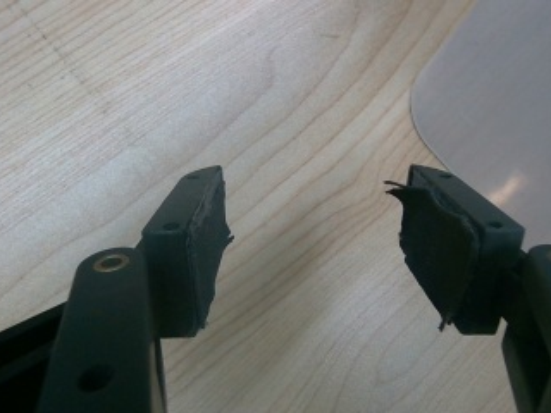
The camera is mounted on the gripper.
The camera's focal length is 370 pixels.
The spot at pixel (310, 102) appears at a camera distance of 6.2 in.
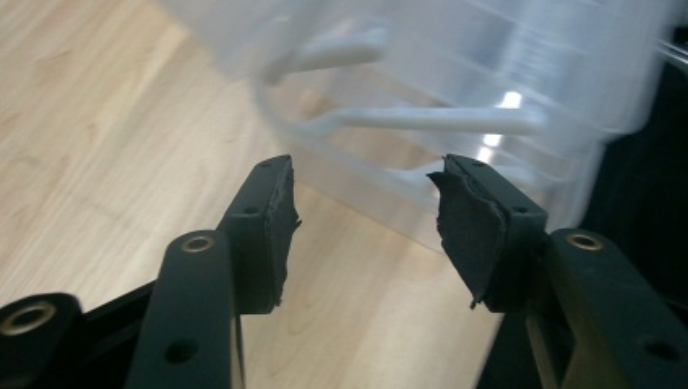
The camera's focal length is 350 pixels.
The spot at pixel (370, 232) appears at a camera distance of 10.7 in.
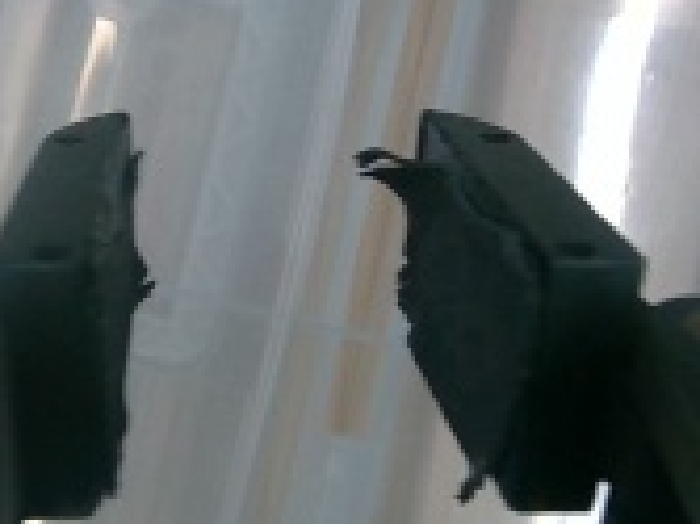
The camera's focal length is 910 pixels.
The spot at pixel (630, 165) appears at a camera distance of 11.4 in.
